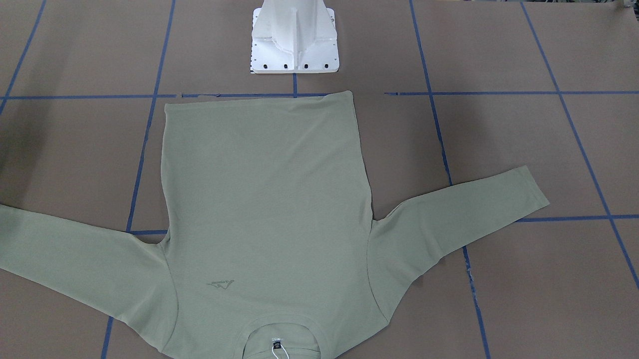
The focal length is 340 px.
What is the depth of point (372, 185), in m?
0.885
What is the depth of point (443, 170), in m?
0.919
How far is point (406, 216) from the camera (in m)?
0.854
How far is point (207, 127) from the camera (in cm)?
93.2
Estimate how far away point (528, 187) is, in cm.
90.1
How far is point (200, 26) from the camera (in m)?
1.093
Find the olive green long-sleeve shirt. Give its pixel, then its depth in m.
(273, 238), 0.814 m
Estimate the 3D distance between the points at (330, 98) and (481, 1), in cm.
68.6
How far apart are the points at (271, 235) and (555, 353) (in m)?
0.673
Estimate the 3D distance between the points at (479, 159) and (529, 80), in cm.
36.2
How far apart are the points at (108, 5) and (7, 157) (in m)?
0.576
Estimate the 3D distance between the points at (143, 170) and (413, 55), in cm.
85.3
